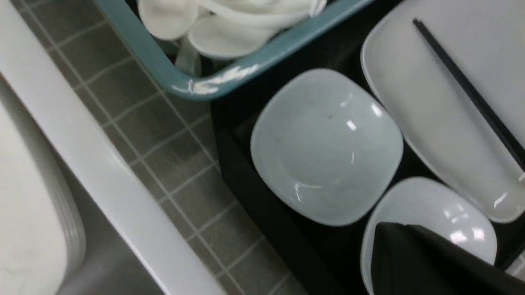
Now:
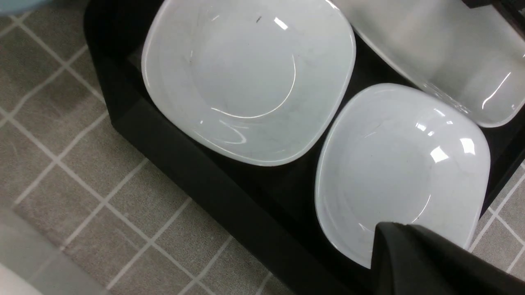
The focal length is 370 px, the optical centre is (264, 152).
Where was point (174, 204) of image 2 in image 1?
[247, 244]
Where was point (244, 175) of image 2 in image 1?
[303, 229]
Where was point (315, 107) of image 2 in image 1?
[365, 185]
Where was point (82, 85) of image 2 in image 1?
[197, 143]
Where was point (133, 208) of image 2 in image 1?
[217, 242]
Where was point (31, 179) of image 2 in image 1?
hidden
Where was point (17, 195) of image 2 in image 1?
hidden
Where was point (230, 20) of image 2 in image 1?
[309, 112]
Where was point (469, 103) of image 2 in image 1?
[483, 201]
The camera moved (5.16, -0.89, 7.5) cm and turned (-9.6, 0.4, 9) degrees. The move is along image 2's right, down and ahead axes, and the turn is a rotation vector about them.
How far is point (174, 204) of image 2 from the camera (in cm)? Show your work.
In image 1: (247, 244)
Lens distortion: small
With the camera's turn undone = (247, 244) rotated by (9.6, -0.4, -9) degrees = (254, 182)
Disparity in x = 254 - 174 = 80 px
Pixels from centre = 254 - 264 = -10 px
Depth = (focal length * move right - pixels from centre * move ahead) / disparity = (370 * 5.16 - (-10) * 7.5) / 80 = (1909.2 - (-75)) / 80 = 1984.2 / 80 = 24.8 cm
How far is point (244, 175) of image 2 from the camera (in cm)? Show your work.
In image 1: (303, 229)
Lens distortion: small
With the camera's turn undone = (303, 229) rotated by (9.6, -0.4, -9) degrees = (306, 159)
Disparity in x = 306 - 244 = 62 px
Pixels from centre = 306 - 264 = 42 px
Depth = (focal length * move right - pixels from centre * move ahead) / disparity = (370 * 5.16 - 42 * 7.5) / 62 = (1909.2 - 315) / 62 = 1594.2 / 62 = 25.7 cm
